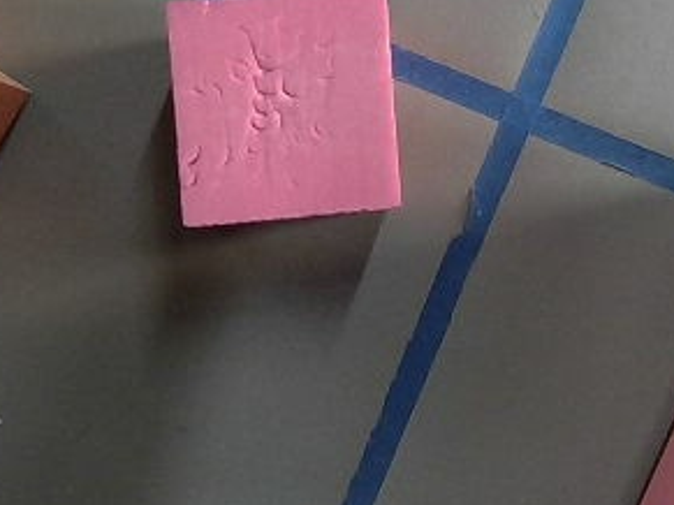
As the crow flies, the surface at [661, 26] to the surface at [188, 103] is 162 mm.
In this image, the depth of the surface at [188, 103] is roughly 294 mm.
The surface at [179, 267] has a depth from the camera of 353 mm.
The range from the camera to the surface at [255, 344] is 354 mm.
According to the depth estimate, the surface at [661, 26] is 351 mm from the camera.
